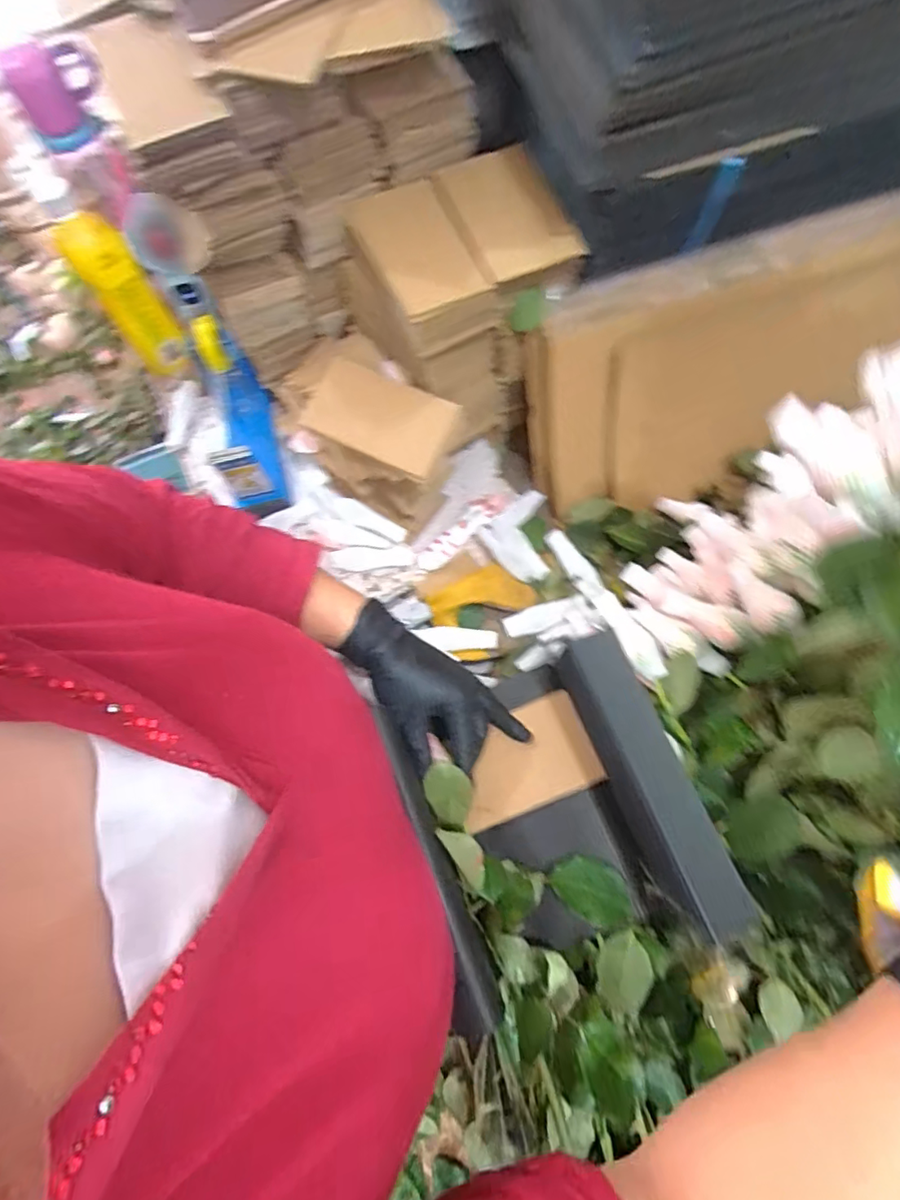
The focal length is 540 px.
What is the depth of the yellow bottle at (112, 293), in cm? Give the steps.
Endpoints: (63, 217), (183, 374)
Real size ~ 23.8 cm
Apparent size = sqrt((183 - 63)**2 + (374 - 217)**2) = 198 px
Depth = focal length * real size / apparent size = 540 * 23.8 / 198 = 64.9 cm
